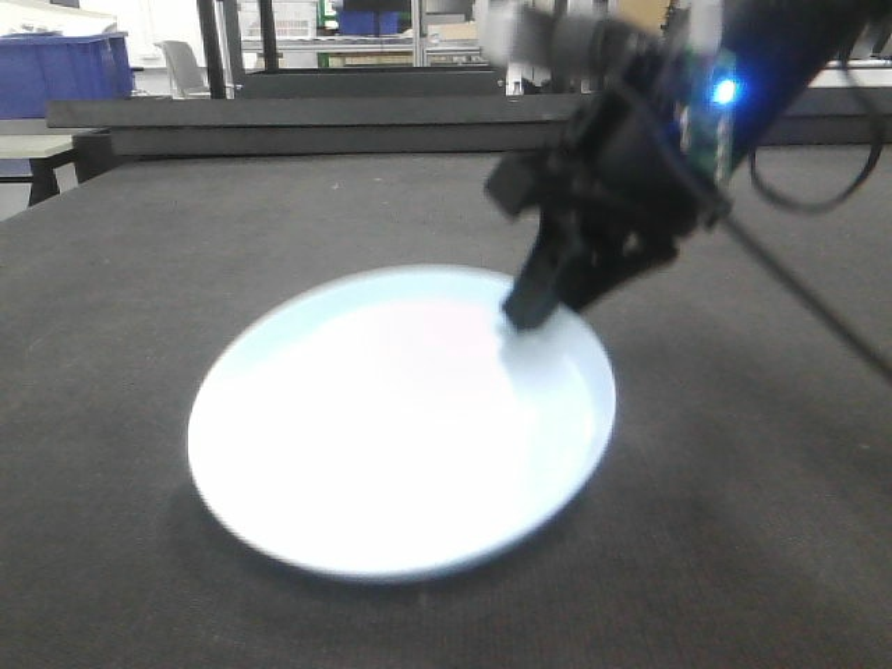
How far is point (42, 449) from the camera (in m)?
0.336
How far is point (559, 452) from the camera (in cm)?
29.5
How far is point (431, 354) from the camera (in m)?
0.364
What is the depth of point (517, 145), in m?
1.013
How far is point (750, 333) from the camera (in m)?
0.440
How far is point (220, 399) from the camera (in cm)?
31.8
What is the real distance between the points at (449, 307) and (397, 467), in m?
0.112
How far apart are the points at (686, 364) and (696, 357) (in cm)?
1.2
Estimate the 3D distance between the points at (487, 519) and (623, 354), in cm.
18.4
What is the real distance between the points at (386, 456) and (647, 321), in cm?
23.8
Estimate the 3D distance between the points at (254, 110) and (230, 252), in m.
0.485
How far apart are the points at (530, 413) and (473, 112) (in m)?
0.766
